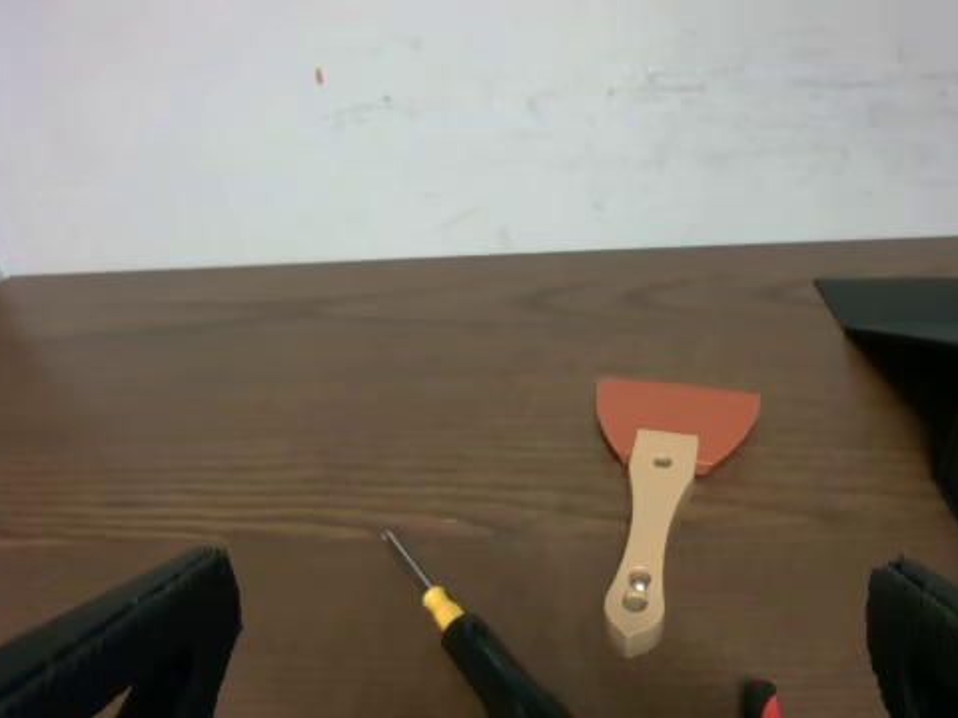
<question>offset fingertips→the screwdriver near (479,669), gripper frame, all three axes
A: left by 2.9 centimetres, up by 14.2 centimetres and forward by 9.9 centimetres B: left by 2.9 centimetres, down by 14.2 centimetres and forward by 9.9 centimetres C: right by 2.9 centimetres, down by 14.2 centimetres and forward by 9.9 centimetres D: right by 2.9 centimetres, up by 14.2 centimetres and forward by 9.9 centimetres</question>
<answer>B</answer>
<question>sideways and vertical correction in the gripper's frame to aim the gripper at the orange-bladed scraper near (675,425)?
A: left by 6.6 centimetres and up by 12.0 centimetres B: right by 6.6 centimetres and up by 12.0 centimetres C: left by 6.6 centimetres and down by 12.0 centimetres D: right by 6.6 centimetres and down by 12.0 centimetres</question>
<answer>D</answer>
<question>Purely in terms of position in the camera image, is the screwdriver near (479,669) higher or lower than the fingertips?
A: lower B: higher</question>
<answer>A</answer>
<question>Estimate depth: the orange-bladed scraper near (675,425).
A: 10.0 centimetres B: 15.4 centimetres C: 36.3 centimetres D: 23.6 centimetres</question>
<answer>C</answer>
